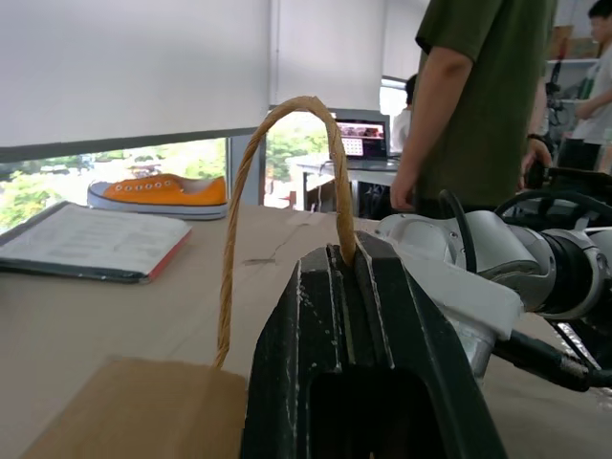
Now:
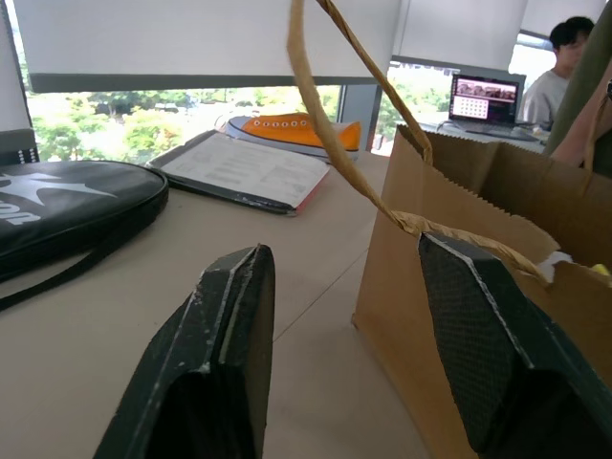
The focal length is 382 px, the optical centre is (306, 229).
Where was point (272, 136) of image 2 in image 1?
[134, 199]
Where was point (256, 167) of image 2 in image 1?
[108, 237]
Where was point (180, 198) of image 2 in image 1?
[11, 283]
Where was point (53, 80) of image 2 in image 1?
out of view
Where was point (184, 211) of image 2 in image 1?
[12, 298]
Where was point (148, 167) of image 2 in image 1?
out of view
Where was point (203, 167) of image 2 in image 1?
[45, 245]
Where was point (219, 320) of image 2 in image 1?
on the gripper
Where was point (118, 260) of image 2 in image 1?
out of view
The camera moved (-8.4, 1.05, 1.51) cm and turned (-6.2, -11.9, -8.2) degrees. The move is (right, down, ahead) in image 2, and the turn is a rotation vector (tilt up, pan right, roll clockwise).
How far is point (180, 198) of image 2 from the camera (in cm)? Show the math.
Same point in image 1: (11, 283)
Lens distortion: small
Without the rotation = (11, 283) rotated by (6.2, 11.9, 8.2) degrees = (121, 205)
Shift in x = 121 - 180 = -59 px
Pixels from centre = 121 - 306 = -185 px
Depth = (focal length * move right - pixels from centre * move ahead) / shift = (382 * (-8.4) - (-185) * 1.51) / (-59) = (-3208.8 - (-279.35)) / (-59) = -2929.45 / (-59) = 49.7 cm
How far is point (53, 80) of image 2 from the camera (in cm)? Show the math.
Same point in image 1: out of view, so can't triangulate
Depth by eye: about 58.7 cm
